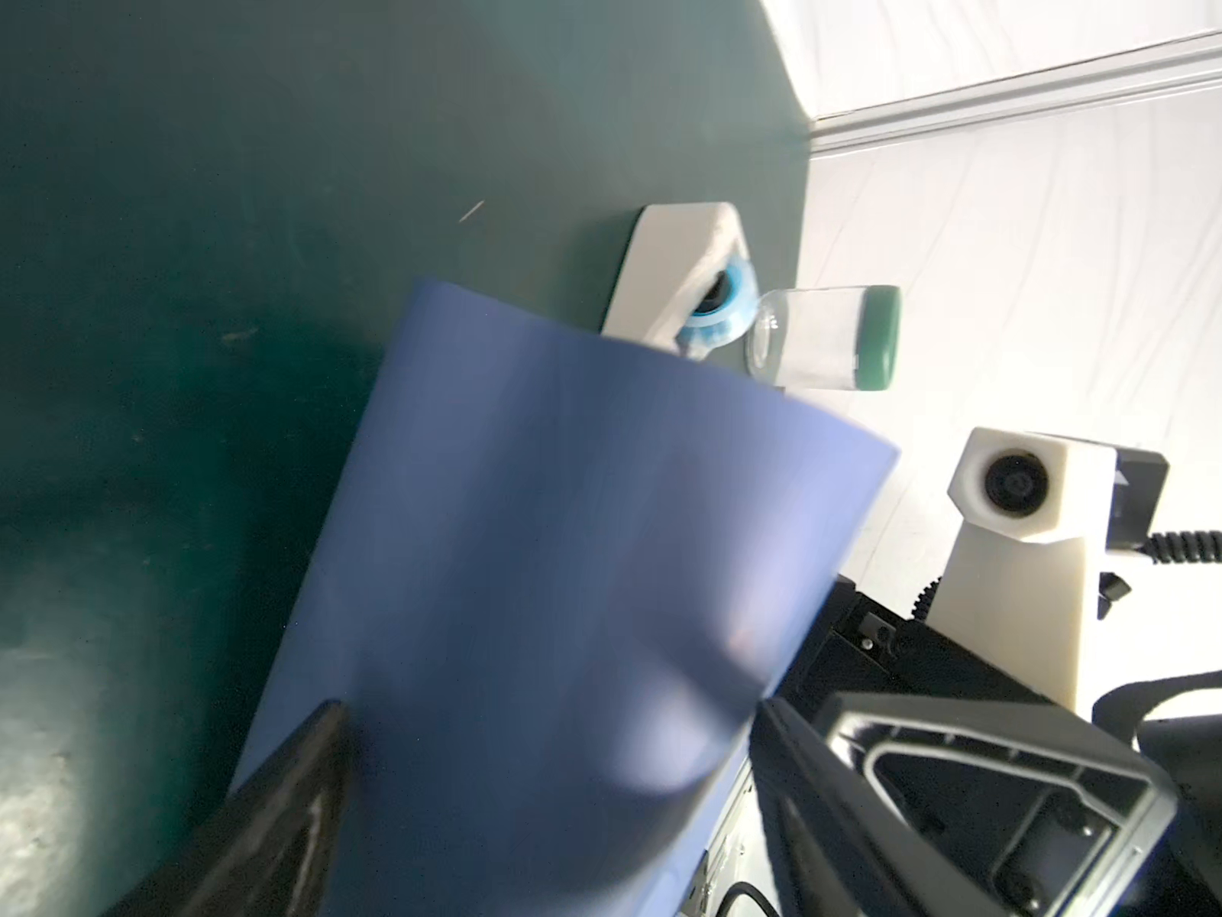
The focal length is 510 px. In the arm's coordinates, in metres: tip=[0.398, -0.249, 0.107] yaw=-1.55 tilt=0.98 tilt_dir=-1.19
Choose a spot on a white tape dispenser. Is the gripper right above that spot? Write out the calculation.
White tape dispenser: pixel (675, 269)
Going straight down, the gripper lands at: (546, 739)
Gap right in the picture ≈ 0.191 m
Gap up in the picture ≈ 0.104 m
Picture right, in the arm's axes = (cos(yaw), sin(yaw)) = (cos(-1.55), sin(-1.55)) = (0.021, -1.000)
Picture up, in the arm's axes = (-sin(yaw), cos(yaw)) = (1.000, 0.021)
Move = gap right × picture right + gap up × picture up = 0.191 × (0.021, -1.000) + 0.104 × (1.000, 0.021) = (0.108, -0.189) m
New position = tip + move = (0.398, -0.249) + (0.108, -0.189) = (0.506, -0.438) m
Length of the move = √(0.108² + (-0.189)²) = 0.218 m
Lined up (within 0.02 m)? 0.218 ≥ 0.02, so no
